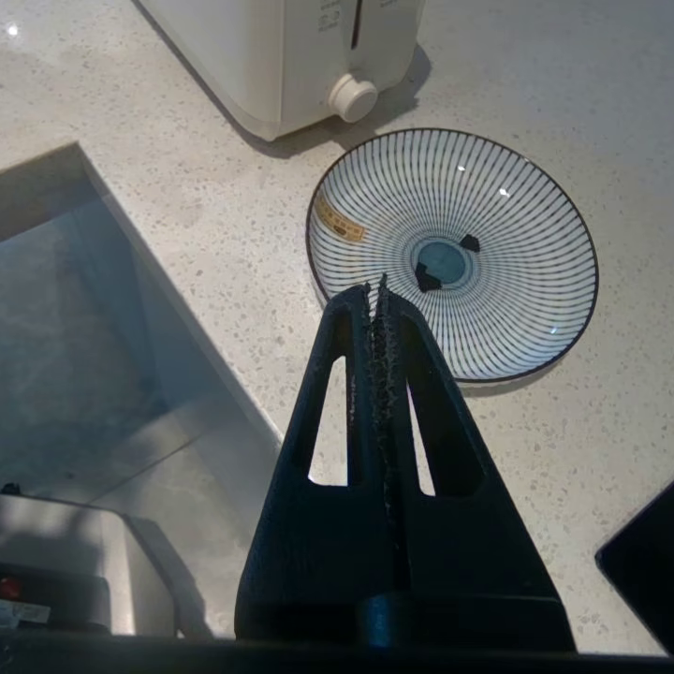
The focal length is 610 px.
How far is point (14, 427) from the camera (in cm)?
115.7
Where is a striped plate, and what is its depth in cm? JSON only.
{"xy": [523, 309], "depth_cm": 38.1}
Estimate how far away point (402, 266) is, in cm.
38.5
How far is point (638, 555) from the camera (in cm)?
32.7
